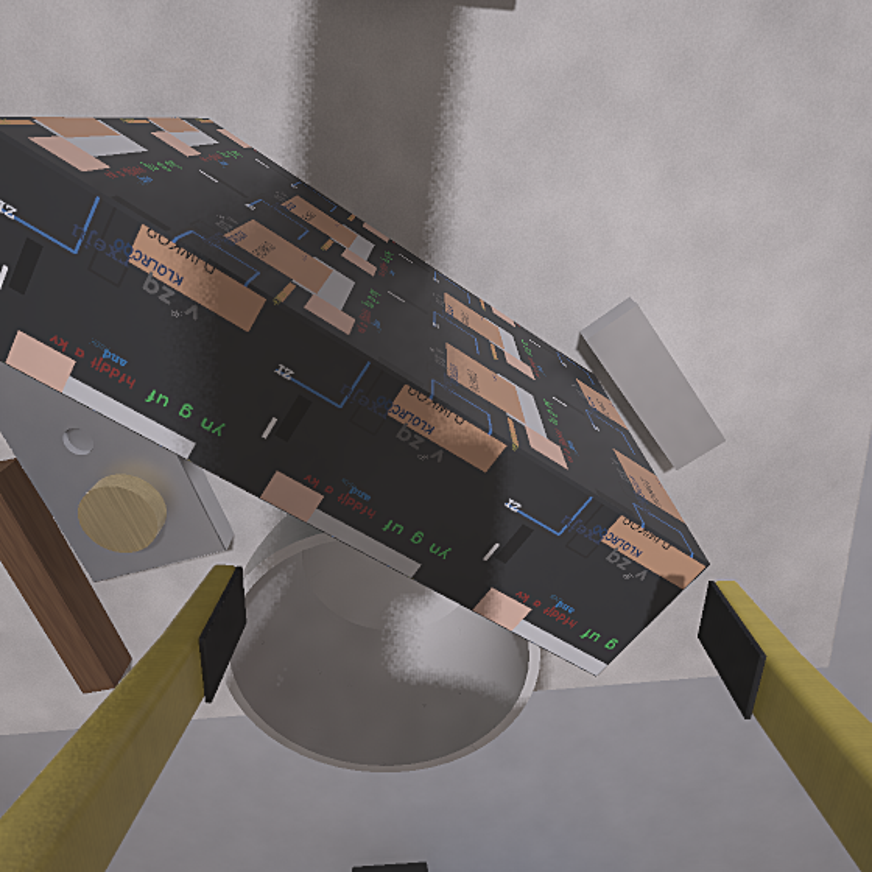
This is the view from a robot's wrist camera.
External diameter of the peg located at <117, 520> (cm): 3.2 cm
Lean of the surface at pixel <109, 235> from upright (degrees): 90°
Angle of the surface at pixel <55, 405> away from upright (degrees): 90°
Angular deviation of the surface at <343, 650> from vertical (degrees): 25°
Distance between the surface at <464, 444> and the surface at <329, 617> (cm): 20.4 cm
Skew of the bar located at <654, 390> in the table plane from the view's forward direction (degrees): 38°
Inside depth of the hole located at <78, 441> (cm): 0.4 cm
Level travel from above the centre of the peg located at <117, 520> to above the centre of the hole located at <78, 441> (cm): 3.4 cm
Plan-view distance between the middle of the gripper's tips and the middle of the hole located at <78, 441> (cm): 15.6 cm
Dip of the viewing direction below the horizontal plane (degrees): 65°
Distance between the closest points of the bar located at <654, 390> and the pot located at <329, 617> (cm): 7.3 cm
